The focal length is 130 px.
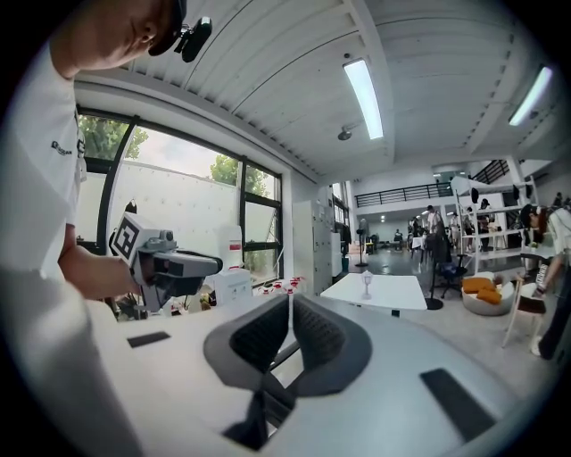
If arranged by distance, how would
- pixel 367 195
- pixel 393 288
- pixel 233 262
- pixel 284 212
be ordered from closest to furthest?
pixel 393 288 → pixel 233 262 → pixel 284 212 → pixel 367 195

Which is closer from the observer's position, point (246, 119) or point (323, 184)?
point (246, 119)

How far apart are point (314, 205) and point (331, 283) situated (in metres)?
1.735

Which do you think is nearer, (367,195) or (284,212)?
(284,212)

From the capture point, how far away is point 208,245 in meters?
1.606

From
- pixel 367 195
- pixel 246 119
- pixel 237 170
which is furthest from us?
pixel 367 195

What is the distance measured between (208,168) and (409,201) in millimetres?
5235

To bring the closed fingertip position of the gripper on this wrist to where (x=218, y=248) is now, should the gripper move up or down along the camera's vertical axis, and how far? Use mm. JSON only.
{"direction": "down", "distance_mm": 168}

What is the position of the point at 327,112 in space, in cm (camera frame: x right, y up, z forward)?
(51.7, 162.0, 151.4)

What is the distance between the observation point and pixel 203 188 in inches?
63.15

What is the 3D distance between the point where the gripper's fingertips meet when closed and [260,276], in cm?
243.2

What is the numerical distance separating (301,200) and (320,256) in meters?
1.255

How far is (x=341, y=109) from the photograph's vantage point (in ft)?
4.732

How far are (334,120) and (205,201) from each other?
220.0 centimetres

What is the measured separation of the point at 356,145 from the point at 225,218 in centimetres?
268.8

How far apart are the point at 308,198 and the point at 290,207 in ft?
2.435

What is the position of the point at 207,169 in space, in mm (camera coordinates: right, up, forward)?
(-1202, 834, 1662)

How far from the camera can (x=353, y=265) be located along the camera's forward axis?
3.720m

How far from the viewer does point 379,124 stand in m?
1.251

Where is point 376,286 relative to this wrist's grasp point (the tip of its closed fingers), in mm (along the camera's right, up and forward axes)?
(698, -435, 829)

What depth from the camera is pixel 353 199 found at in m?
4.682

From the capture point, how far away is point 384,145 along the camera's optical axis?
207.8 centimetres

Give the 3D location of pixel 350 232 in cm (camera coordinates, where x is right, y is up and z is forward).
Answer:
(211.4, -19.4, 457.7)

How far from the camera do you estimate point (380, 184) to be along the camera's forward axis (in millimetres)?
4022

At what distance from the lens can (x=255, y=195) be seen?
2260mm

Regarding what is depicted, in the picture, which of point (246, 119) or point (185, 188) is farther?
point (246, 119)

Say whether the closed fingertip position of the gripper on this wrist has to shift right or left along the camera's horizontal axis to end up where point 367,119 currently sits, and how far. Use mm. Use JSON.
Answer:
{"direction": "right", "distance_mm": 913}
